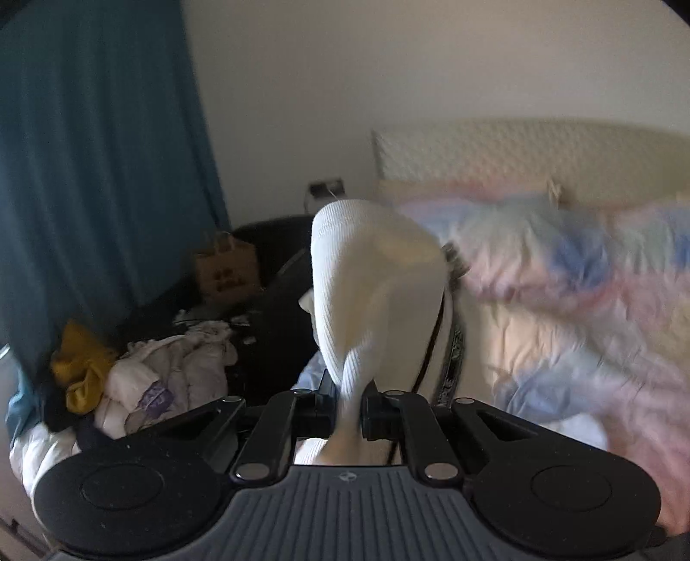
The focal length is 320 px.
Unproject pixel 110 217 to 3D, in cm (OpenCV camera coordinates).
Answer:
(-101.8, -35.2, 108.8)

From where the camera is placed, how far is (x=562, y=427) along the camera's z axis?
0.411 metres

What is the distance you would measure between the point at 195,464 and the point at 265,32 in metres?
1.778

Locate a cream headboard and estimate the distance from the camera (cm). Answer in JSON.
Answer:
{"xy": [517, 151], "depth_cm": 95.6}

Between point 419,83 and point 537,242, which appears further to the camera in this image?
point 419,83

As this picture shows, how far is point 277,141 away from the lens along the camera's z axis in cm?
146.0

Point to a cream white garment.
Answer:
(374,294)

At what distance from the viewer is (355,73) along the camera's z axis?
1147 mm

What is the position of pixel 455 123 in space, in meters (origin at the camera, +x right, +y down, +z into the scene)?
(0.406, -0.659, 1.036)

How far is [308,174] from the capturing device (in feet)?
4.903

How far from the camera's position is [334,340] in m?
0.113

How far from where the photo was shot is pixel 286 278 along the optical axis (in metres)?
1.122

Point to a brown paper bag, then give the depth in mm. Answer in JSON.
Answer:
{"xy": [226, 270], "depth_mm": 1433}

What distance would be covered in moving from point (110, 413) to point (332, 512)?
95.2cm

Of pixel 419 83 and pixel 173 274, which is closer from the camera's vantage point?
pixel 419 83

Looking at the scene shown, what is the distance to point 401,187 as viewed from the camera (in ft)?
3.888

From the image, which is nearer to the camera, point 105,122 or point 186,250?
point 105,122

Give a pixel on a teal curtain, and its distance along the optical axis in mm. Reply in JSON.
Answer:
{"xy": [99, 151], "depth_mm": 977}

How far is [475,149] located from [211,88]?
56.17 inches

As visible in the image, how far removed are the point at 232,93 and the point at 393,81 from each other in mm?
874

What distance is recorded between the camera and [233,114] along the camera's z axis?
145.5 centimetres
